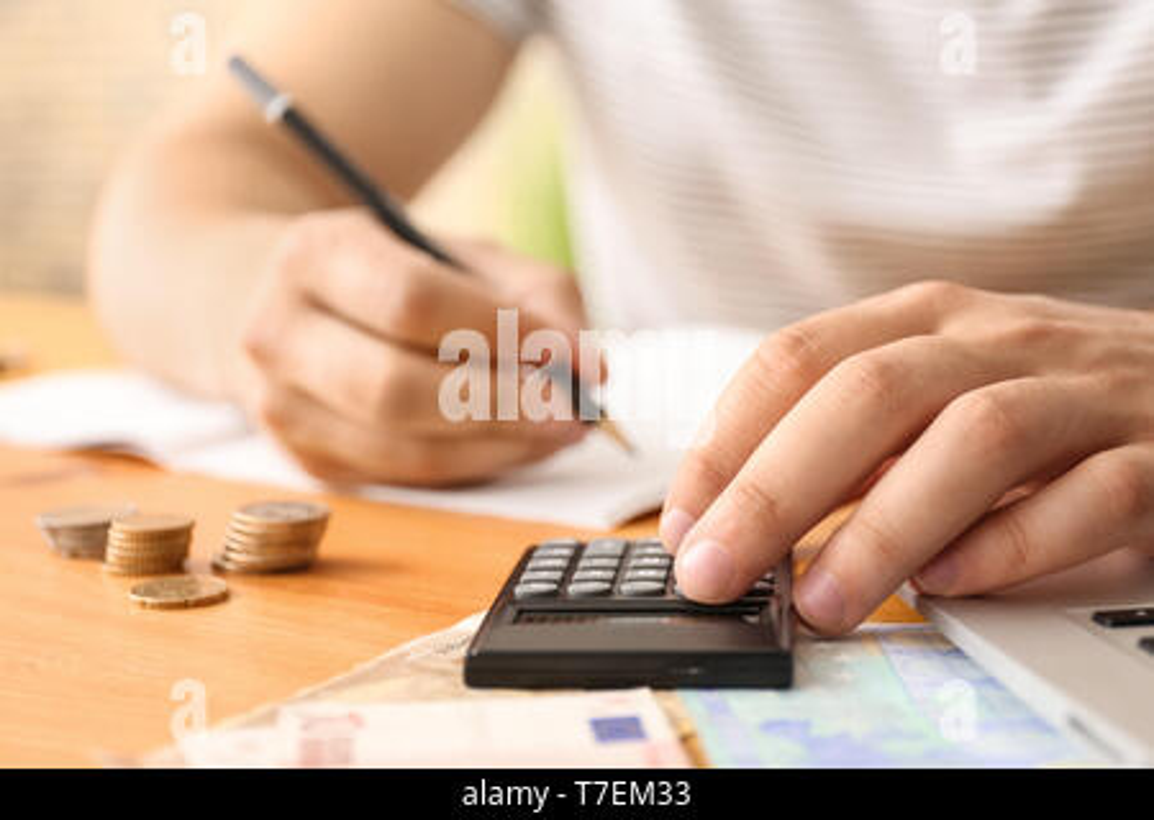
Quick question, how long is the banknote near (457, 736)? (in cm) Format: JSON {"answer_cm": 10.1}
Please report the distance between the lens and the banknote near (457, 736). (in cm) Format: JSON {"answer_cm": 42.5}
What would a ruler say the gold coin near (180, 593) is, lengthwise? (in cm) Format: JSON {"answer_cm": 2.5}
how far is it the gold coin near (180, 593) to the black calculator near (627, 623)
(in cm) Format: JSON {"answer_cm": 12.8}
